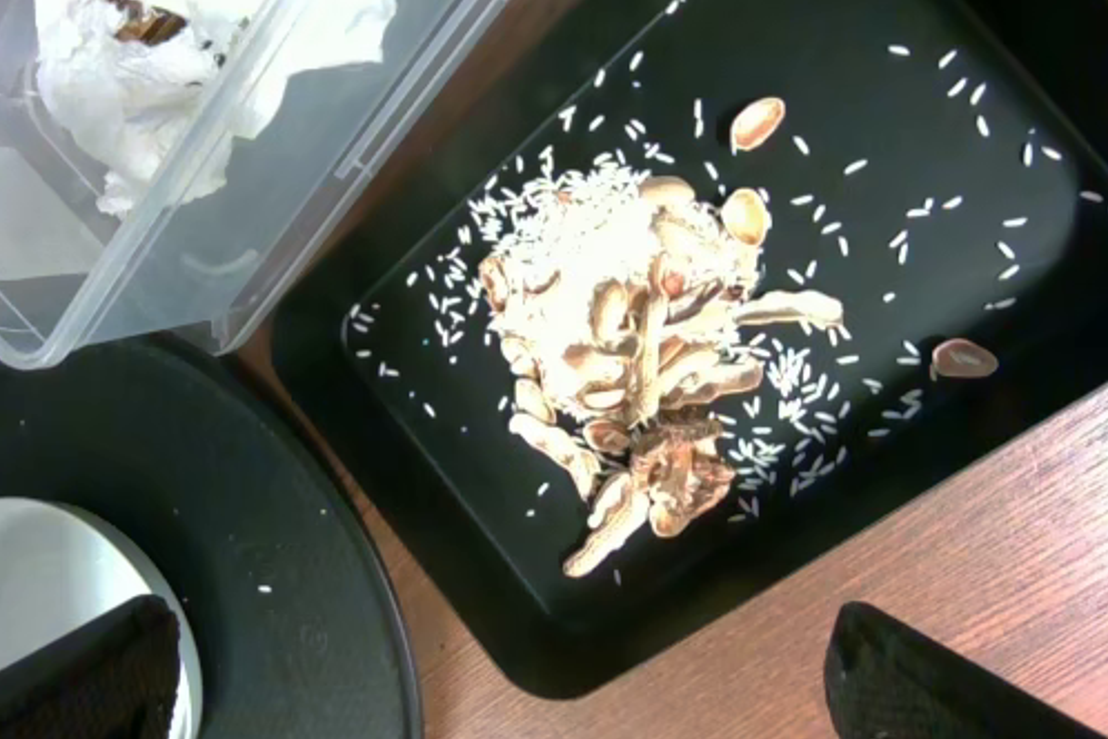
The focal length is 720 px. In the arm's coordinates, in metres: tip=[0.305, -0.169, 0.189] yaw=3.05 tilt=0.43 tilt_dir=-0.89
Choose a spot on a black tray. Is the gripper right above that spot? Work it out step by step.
Black tray: pixel (788, 36)
Going straight down, the gripper lands at: (649, 413)
Gap right in the image ≈ 0.041 m
Gap up in the image ≈ 0.130 m
Image right, in the arm's axes = (cos(yaw), sin(yaw)) = (cos(3.05), sin(3.05)) = (-0.996, 0.091)
Image up, in the arm's axes = (-sin(yaw), cos(yaw)) = (-0.091, -0.996)
Move = gap right × image right + gap up × image up = 0.041 × (-0.996, 0.091) + 0.130 × (-0.091, -0.996) = (-0.053, -0.126) m
Goal = tip + move = (0.305, -0.169) + (-0.053, -0.126) = (0.252, -0.295) m
Distance to move = √((-0.053)² + (-0.126)²) = 0.137 m
Lined up (within 0.02 m)? 0.137 ≥ 0.02, so no
